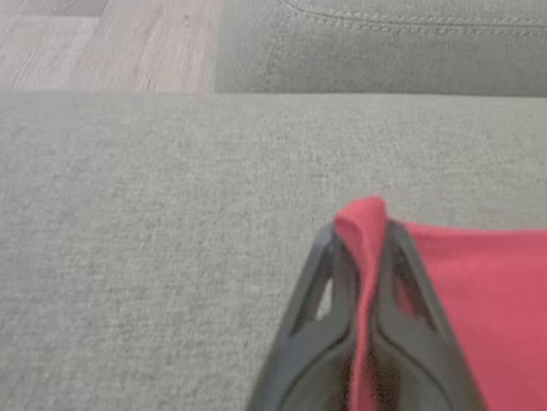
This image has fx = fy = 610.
farther object (the spot at pixel <209, 367> | the spot at pixel <436, 119>) = The spot at pixel <436, 119>.
the spot at pixel <125, 59> depth value = 0.98 m.
the spot at pixel <184, 65> camera range = 0.96 m.
the spot at pixel <301, 73> camera distance = 0.42 m.
distance from camera to the spot at pixel <10, 226> = 0.21 m.
